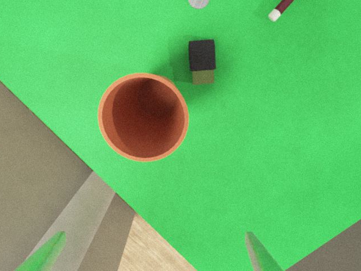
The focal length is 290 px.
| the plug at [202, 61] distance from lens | 30.0 cm |
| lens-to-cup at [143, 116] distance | 30.6 cm |
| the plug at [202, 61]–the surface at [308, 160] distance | 16.9 cm |
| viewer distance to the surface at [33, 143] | 86.9 cm |
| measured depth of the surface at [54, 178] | 83.5 cm |
